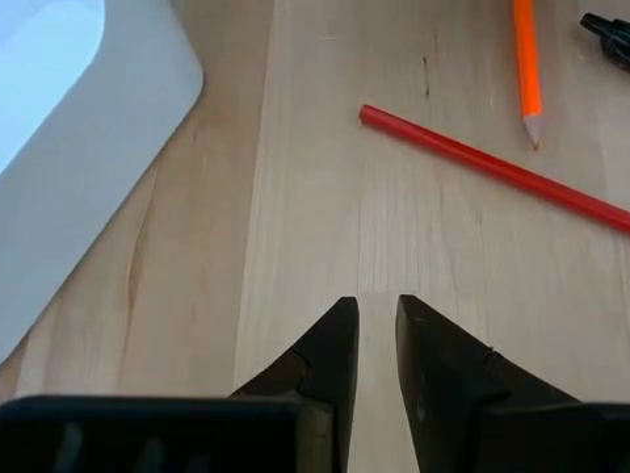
[request] What's the distance to the red pencil at (546, 191) from the camera position?
[reply] About 15.5 cm
[request] Can you measure the spot at pixel (449, 305) to the red pencil at (546, 191)?
[reply] About 5.7 cm
[request] Could you work out the distance between the spot at pixel (218, 262) and the spot at pixel (505, 65)?
[reply] About 14.8 cm
